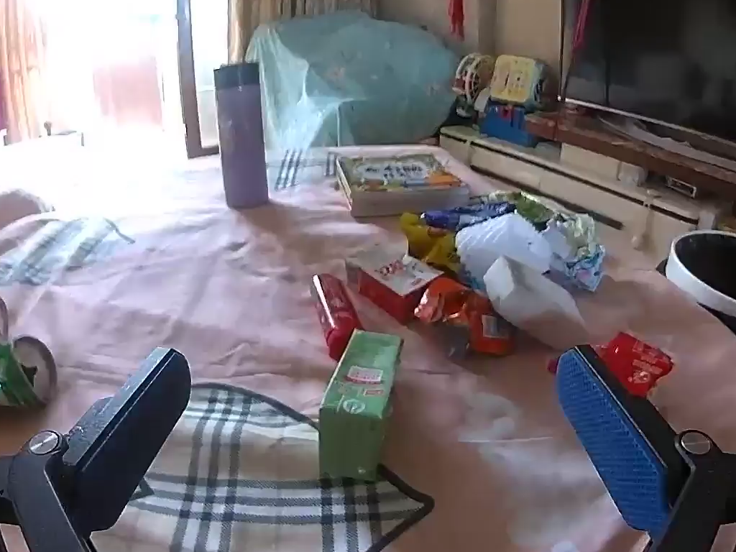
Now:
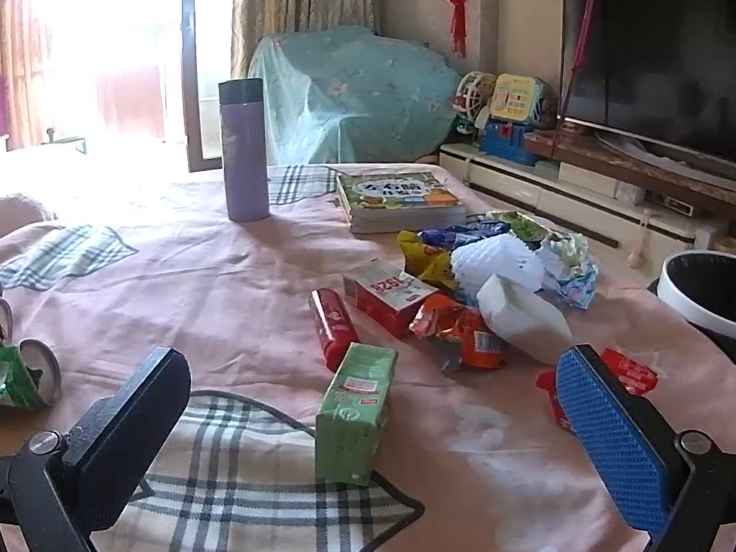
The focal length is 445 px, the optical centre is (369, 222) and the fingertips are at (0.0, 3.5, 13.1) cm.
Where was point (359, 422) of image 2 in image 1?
[364, 415]
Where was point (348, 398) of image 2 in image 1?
[352, 389]
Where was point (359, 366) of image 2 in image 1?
[363, 355]
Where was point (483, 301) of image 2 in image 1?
[490, 284]
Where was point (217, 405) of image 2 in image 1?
[217, 398]
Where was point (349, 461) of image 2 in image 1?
[355, 455]
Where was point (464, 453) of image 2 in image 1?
[475, 444]
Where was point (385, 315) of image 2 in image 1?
[389, 300]
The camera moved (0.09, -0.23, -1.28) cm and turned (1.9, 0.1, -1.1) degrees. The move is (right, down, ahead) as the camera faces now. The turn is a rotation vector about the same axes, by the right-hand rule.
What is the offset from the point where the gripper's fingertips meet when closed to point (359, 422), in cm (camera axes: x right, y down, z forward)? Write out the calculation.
In image 1: (364, 415)
Lens distortion: too large to triangulate
Depth by eye: about 20.5 cm
Right of the camera: about -0.5 cm
Down from the camera: about 10.0 cm
From the fingertips = (right, down, depth) - fingertips = (-0.5, 10.0, 20.5) - (0.0, 3.5, 13.1) = (-0.5, 6.5, 7.4) cm
Between the fingers? no
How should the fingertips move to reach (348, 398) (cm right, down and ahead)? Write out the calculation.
In image 1: (352, 389)
Lens distortion: small
Without the rotation = (352, 389) rotated by (-1.9, -0.1, 1.1) degrees = (348, 406)
Parallax in y = 406 - 398 = 8 px, too small to triangulate
Depth by eye: about 22.6 cm
Right of the camera: about -1.2 cm
Down from the camera: about 9.5 cm
From the fingertips = (right, down, depth) - fingertips = (-1.2, 9.5, 22.6) - (0.0, 3.5, 13.1) = (-1.2, 6.0, 9.5) cm
Between the fingers? no
